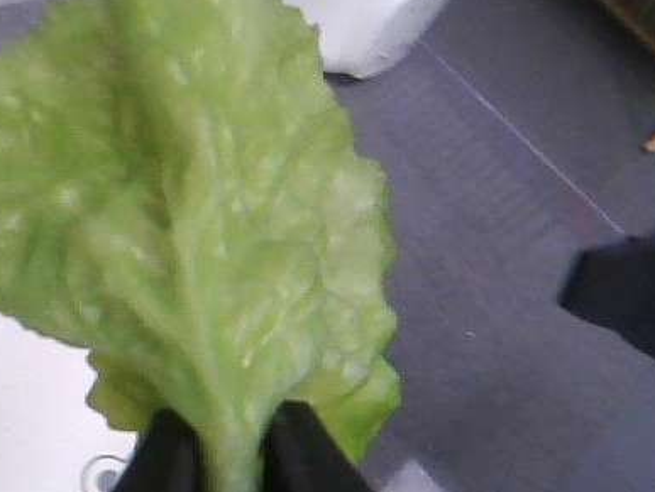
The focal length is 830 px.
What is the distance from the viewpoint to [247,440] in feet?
0.34

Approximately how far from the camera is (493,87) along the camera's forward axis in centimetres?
111.1

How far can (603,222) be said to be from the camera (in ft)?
3.39

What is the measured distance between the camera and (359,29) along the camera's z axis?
0.85 meters

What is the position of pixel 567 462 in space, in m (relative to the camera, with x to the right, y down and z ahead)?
(0.200, 0.183, 0.740)

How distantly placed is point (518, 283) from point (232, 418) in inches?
31.29

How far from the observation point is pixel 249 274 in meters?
0.11

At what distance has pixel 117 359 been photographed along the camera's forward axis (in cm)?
11.1

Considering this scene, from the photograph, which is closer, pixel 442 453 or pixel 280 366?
pixel 280 366

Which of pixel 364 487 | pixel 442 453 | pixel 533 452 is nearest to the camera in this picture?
pixel 364 487

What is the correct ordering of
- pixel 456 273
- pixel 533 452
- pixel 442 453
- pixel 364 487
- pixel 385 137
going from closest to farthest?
pixel 364 487, pixel 442 453, pixel 533 452, pixel 456 273, pixel 385 137

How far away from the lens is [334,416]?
0.13 meters

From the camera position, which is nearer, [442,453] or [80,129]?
[80,129]

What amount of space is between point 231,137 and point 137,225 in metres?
0.02

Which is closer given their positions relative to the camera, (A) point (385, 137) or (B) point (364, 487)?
(B) point (364, 487)

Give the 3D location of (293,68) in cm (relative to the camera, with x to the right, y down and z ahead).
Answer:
(-0.5, -2.9, 13.6)

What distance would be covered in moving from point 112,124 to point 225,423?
4.7 centimetres

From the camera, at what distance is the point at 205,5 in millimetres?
116

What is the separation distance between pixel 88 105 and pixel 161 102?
1.9 centimetres

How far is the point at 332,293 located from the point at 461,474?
57.1cm

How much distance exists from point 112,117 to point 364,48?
2.535 feet

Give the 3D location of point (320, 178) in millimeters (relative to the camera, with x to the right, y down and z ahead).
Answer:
(-1, -11, 135)

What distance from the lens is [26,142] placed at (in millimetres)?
120
